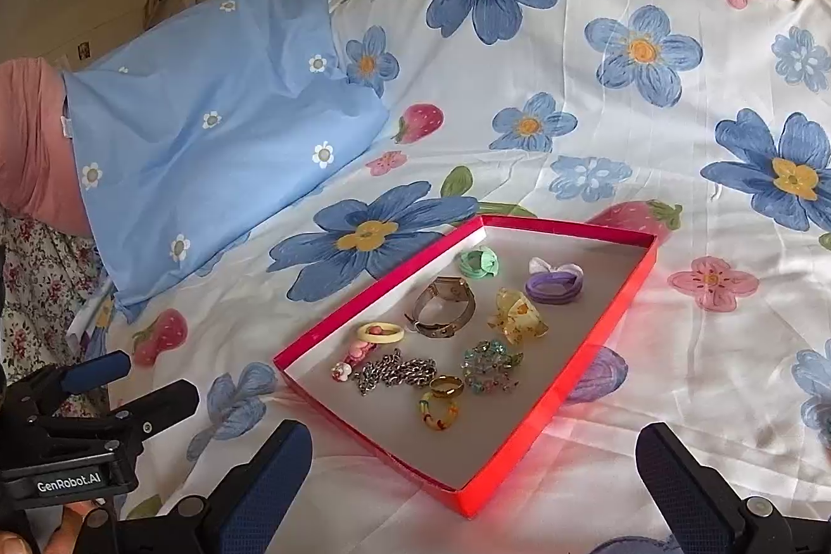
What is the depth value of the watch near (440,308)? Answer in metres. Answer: 0.351
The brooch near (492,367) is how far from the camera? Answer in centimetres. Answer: 26.6
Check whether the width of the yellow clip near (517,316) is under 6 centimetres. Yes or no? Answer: yes
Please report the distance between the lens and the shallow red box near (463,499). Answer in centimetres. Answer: 16.4
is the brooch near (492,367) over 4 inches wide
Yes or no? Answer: no
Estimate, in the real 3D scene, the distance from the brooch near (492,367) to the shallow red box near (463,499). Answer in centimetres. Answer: 11.4
